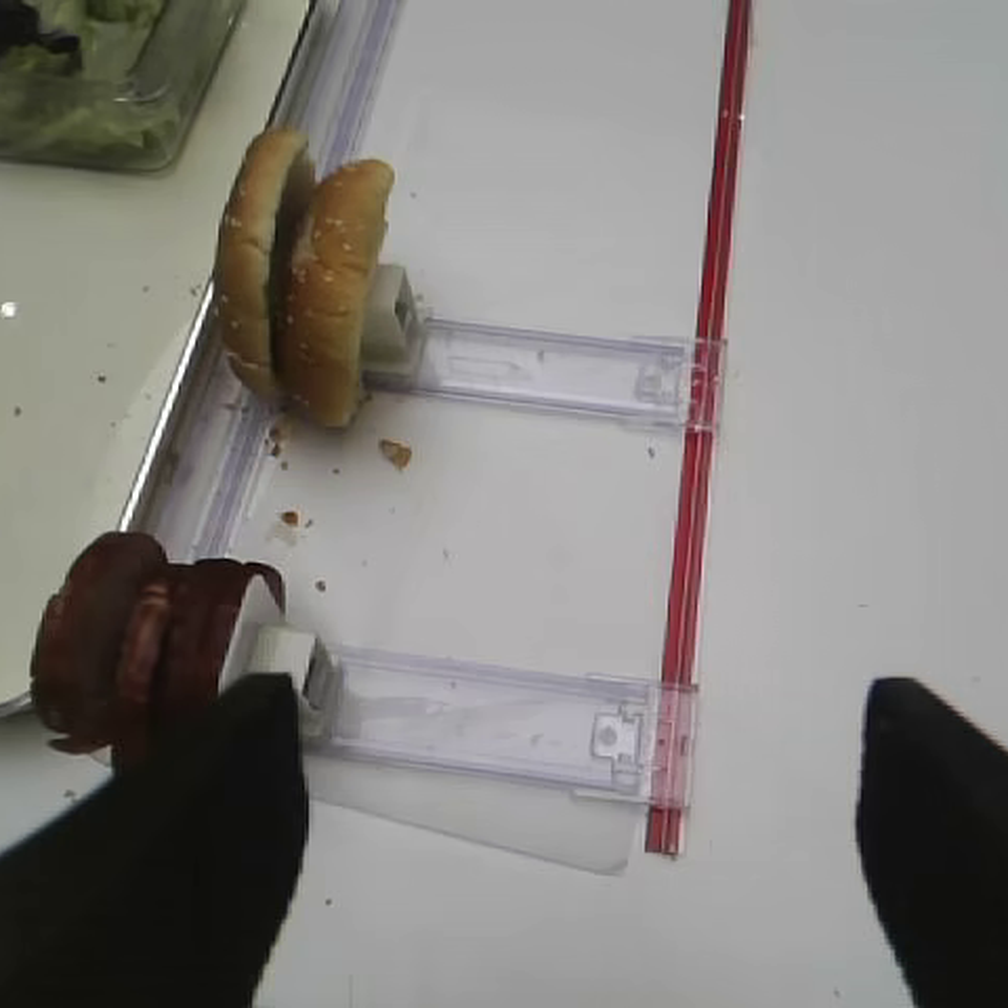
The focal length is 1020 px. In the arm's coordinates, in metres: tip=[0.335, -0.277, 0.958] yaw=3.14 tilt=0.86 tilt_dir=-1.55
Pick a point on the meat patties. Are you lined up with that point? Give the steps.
Meat patties: pixel (127, 641)
Going straight down, the gripper lands at: (594, 908)
Error right in the picture ≈ -0.123 m
Error up in the picture ≈ 0.061 m
Picture right, in the arm's axes = (cos(yaw), sin(yaw)) = (cos(3.14), sin(3.14)) = (-1.000, 0.002)
Picture up, in the arm's axes = (-sin(yaw), cos(yaw)) = (-0.002, -1.000)
Move = error right * picture right + error up * picture up = -0.123 * (-1.000, 0.002) + 0.061 * (-0.002, -1.000) = (0.123, -0.061) m
New position = tip + move = (0.335, -0.277) + (0.123, -0.061) = (0.458, -0.338) m
Length of the move = sqrt(0.123^2 + (-0.061)^2) = 0.137 m
Lined up (within 0.02 m)? 0.137 >= 0.02, so no
